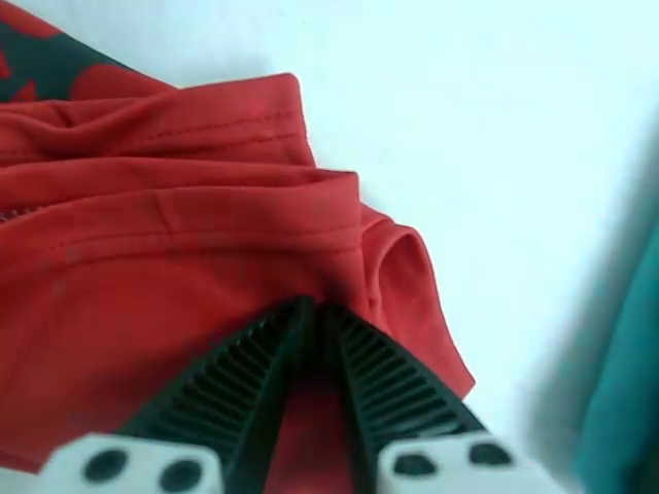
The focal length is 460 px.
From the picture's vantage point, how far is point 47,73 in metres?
0.12

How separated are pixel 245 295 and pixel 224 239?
1.7 centimetres

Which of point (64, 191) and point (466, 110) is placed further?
point (466, 110)

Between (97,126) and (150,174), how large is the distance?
1.8 centimetres

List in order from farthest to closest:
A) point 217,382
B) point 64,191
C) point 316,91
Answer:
1. point 316,91
2. point 64,191
3. point 217,382

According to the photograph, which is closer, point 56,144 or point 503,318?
point 56,144

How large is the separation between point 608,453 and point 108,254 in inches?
5.71

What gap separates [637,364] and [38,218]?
0.17m

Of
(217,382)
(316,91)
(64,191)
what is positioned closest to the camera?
(217,382)

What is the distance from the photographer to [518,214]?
0.488 ft

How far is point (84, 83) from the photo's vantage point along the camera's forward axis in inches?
4.90

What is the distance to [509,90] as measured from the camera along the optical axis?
150 mm

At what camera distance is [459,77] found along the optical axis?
0.486 ft

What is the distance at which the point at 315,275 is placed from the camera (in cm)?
12.9

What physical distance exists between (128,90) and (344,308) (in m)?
0.08

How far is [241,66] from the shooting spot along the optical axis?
139 millimetres

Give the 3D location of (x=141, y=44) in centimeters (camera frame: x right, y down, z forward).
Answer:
(-5.8, -5.9, 13.6)

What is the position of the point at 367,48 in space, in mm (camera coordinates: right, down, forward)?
(9, -62, 145)

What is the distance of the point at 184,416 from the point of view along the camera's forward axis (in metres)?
0.09

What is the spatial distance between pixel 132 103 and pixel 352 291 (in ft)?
0.26

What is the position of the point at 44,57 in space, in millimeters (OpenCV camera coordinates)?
(-78, -50, 122)

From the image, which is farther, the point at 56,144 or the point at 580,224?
the point at 580,224

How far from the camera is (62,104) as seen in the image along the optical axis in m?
0.12
